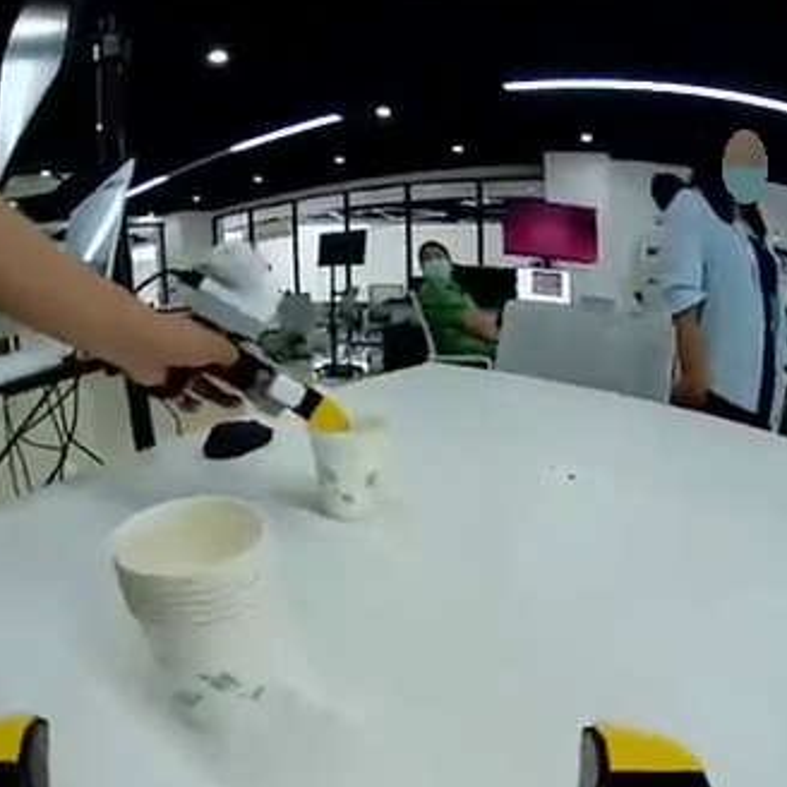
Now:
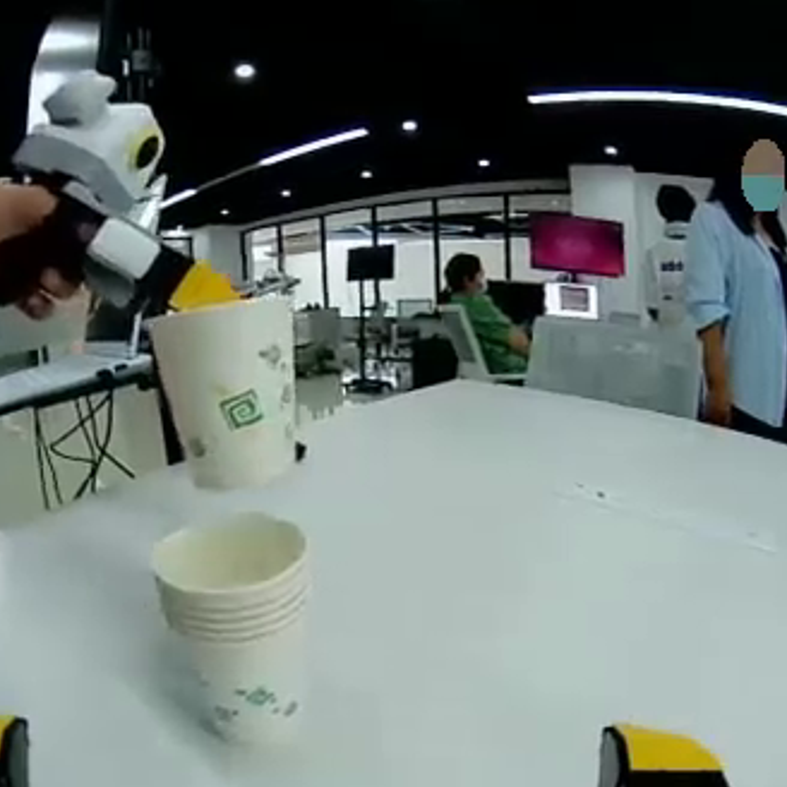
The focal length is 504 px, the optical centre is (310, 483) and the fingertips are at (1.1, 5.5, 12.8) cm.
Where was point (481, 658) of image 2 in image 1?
[451, 645]
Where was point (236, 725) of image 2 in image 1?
[201, 711]
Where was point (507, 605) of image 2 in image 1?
[478, 591]
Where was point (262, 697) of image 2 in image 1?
[226, 681]
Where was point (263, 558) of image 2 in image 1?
[222, 541]
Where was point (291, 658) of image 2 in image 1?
[257, 643]
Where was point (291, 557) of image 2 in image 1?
[251, 540]
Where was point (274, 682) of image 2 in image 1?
[239, 667]
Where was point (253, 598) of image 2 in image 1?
[211, 582]
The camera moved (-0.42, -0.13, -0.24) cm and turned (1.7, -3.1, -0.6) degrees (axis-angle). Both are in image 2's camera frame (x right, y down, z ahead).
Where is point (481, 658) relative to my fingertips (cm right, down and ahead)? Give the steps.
Match in image 1: (451, 645)
Lens distortion: too large to triangulate
Depth ≈ 30.0 cm
Right of the camera ≈ 11.0 cm
Down from the camera ≈ 11.4 cm
Offset = (right, down, depth) − fingertips = (11.0, 11.4, 30.0) − (1.1, 5.5, 12.8) = (9.9, 5.9, 17.2) cm
Would the fingertips close on that exact spot? no
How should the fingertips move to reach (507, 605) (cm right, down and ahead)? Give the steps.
Match in image 1: (478, 591)
Lens distortion: too large to triangulate
Depth ≈ 35.2 cm
Right of the camera ≈ 14.8 cm
Down from the camera ≈ 9.3 cm
Offset = (right, down, depth) − fingertips = (14.8, 9.3, 35.2) − (1.1, 5.5, 12.8) = (13.7, 3.8, 22.4) cm
Would the fingertips close on that exact spot? no
